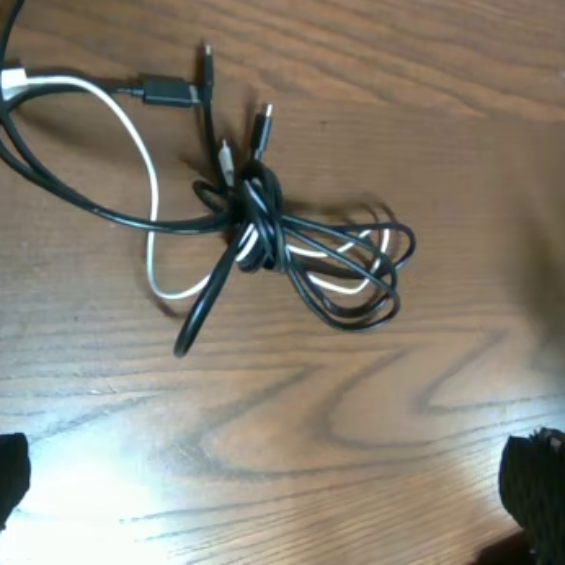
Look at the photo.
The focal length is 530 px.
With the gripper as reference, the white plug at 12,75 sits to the left.
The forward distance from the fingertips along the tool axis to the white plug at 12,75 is 20 centimeters.
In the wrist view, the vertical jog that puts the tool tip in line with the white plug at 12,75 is 5 centimeters up.
